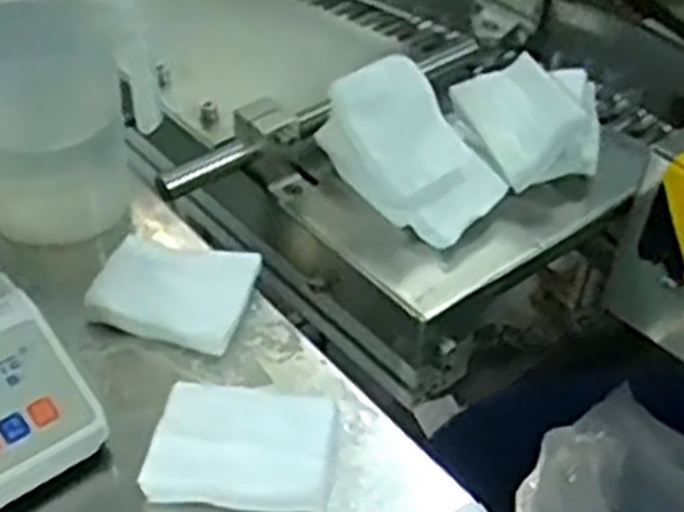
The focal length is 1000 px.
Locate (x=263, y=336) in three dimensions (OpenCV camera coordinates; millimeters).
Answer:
(-47, 48, 585)

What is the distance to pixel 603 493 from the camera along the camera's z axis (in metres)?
0.829

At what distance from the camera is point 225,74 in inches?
31.70

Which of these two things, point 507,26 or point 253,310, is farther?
point 507,26

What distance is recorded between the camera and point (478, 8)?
81.5 cm

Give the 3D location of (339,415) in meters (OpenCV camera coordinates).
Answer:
(-0.002, 0.086, 0.533)

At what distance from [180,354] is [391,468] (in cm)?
14.0

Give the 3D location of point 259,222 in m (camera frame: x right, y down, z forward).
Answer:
(-0.060, -0.023, 0.728)

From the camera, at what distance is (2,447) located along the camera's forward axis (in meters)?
0.480

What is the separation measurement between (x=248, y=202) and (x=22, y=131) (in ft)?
0.607

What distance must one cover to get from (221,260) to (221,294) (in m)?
0.025

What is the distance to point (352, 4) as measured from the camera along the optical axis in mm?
924

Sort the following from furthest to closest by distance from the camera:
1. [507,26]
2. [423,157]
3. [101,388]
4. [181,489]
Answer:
1. [507,26]
2. [423,157]
3. [101,388]
4. [181,489]

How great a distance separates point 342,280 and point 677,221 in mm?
234

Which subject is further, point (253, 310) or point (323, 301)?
point (323, 301)

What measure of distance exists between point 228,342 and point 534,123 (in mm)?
269

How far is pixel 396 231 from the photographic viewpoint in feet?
2.246

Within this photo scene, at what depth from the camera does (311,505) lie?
1.600 feet

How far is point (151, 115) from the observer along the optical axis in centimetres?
58.1

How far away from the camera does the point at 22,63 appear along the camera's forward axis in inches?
22.46

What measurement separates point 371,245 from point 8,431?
0.933 ft

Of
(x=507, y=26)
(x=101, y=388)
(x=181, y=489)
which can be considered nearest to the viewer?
(x=181, y=489)

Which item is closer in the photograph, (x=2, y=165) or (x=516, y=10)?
(x=2, y=165)
